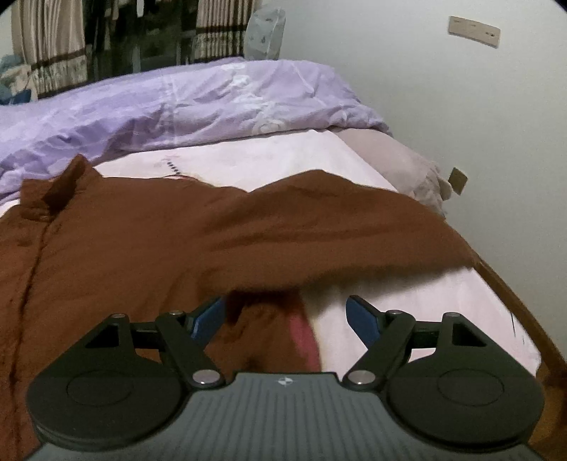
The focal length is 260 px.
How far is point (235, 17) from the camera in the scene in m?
1.81

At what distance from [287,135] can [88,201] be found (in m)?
0.41

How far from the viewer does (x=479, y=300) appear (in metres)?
0.26

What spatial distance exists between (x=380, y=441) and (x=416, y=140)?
1285 millimetres

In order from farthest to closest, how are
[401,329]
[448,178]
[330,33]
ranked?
[330,33] > [448,178] > [401,329]

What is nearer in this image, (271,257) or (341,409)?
(341,409)

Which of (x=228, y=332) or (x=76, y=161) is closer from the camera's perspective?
(x=228, y=332)

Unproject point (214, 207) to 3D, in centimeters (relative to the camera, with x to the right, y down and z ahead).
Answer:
(-8.3, -3.7, 30.9)

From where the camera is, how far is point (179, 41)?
2.46 meters

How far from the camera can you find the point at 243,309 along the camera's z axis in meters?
0.21

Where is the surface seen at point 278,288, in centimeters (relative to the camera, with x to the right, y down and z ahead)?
(-0.5, 4.1, 21.6)

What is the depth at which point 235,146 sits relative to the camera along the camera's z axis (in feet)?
1.62

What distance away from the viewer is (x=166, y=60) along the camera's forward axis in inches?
101.89

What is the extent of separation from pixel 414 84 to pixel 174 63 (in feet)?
9.95

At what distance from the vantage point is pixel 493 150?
2.385 ft

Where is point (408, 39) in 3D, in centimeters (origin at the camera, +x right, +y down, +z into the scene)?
(57.4, -92.3, 88.4)

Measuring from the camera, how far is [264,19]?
177.8cm

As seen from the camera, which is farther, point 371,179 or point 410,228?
point 371,179

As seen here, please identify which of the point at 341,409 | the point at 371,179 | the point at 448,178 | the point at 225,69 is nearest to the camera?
the point at 341,409

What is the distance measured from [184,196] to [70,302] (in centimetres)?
19.6

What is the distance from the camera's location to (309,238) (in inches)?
11.04

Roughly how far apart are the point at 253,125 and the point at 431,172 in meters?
0.42

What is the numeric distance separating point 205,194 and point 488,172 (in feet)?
3.27
